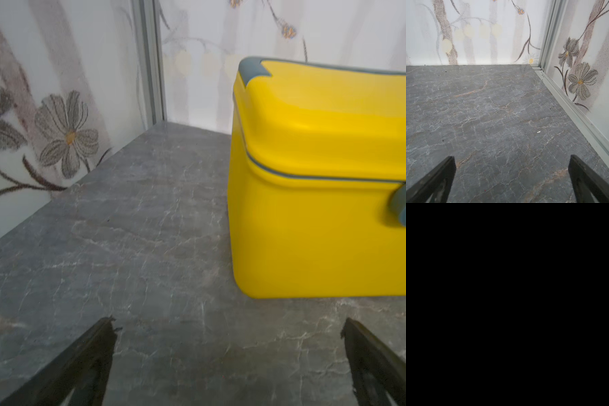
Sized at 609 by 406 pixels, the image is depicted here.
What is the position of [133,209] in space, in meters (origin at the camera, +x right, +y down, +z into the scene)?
(-0.082, 0.008, 0.285)

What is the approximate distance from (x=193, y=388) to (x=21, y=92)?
1.063ft

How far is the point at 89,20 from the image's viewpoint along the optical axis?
0.333 m

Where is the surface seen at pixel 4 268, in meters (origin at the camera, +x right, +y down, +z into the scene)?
(-0.176, 0.055, 0.227)

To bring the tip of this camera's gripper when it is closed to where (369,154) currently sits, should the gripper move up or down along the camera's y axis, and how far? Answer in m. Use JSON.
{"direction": "up", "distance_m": 0.071}

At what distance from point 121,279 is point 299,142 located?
18.5 centimetres

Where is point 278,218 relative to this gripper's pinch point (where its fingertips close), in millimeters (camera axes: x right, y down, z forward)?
(33, -41, 33)

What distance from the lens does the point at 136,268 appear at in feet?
0.727

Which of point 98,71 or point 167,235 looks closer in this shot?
point 167,235

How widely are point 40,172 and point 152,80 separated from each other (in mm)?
271

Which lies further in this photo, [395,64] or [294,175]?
[395,64]

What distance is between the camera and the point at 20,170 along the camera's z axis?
11.11 inches

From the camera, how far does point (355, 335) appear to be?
78 millimetres

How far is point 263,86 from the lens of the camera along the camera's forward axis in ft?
0.434

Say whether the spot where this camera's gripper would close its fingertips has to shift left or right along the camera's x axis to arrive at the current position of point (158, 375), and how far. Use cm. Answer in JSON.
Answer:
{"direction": "left", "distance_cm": 4.0}

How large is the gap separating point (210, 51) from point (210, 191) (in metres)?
0.267

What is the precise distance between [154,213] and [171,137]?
19.2cm

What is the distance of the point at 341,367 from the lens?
0.514 ft

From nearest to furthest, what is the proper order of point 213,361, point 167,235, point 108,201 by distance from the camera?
point 213,361
point 167,235
point 108,201

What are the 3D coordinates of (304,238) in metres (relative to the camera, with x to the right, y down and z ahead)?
(0.064, 0.021, 0.136)

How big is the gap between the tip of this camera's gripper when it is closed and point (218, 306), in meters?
0.103

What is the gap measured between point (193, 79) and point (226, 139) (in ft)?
0.453

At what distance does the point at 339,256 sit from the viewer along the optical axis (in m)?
0.146

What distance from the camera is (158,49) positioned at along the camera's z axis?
44.2cm

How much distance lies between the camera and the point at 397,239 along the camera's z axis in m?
0.134

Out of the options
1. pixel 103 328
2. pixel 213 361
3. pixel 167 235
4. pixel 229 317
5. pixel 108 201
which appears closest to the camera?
pixel 103 328

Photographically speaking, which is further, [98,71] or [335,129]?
[98,71]
